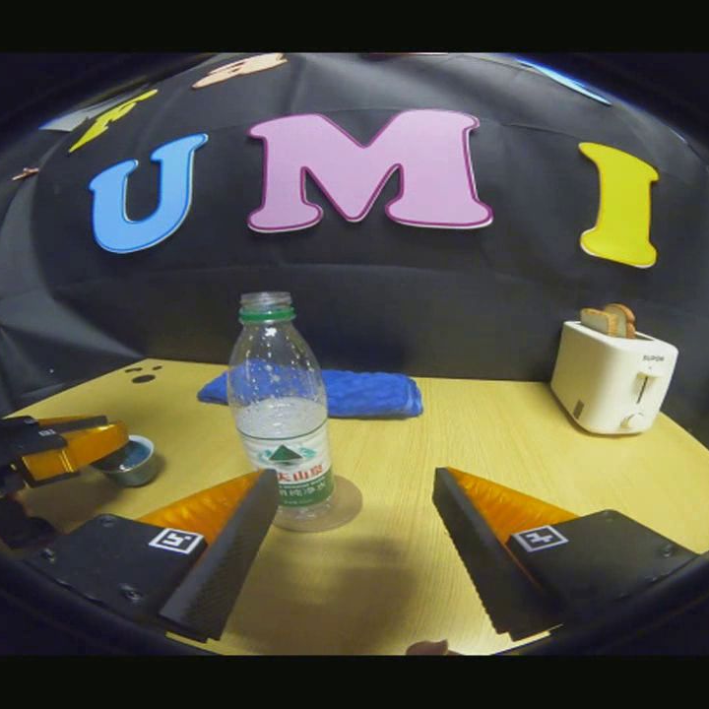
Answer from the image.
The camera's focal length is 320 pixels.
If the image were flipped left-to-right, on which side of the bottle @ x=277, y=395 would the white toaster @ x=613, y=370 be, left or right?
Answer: left
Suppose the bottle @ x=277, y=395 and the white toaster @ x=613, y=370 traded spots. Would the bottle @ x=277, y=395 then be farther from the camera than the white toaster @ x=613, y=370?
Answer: yes
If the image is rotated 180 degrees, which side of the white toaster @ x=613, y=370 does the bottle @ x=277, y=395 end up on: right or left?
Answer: right
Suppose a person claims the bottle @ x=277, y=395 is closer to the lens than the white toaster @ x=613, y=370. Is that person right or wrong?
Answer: right
